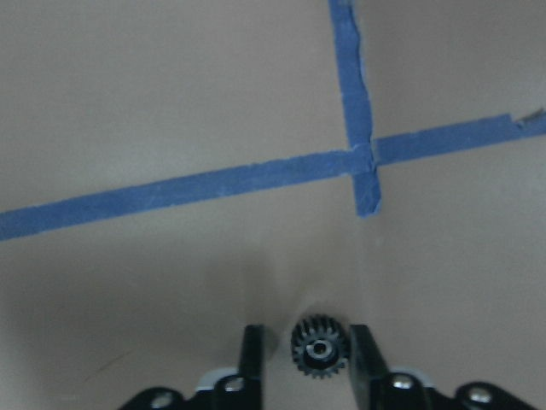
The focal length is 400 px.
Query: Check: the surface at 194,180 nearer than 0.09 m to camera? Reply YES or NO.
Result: NO.
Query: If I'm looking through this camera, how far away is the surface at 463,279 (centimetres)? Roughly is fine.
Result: About 16 cm.
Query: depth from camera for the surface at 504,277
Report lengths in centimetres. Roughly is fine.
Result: About 16 cm.
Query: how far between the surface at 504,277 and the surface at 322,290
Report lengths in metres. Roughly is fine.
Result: About 0.07 m.
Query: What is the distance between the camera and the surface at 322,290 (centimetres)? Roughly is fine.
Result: About 15 cm.
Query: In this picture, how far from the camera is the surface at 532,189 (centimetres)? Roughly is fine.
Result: About 15 cm.
